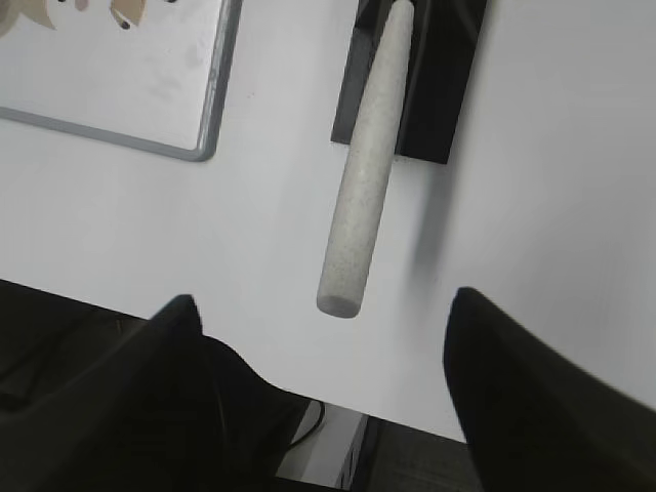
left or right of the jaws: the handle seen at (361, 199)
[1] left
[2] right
2
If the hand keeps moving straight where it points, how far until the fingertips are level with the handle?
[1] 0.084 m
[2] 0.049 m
1
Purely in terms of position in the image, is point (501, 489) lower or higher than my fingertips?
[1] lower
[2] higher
1
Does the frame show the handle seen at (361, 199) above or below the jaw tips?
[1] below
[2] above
2
